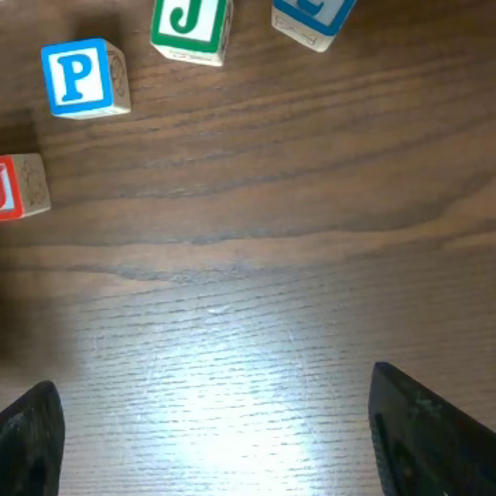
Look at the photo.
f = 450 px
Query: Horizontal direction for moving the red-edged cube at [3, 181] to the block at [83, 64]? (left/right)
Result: Right.
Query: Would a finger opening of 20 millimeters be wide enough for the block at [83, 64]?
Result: No.
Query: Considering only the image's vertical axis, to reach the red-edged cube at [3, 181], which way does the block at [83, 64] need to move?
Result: Down.
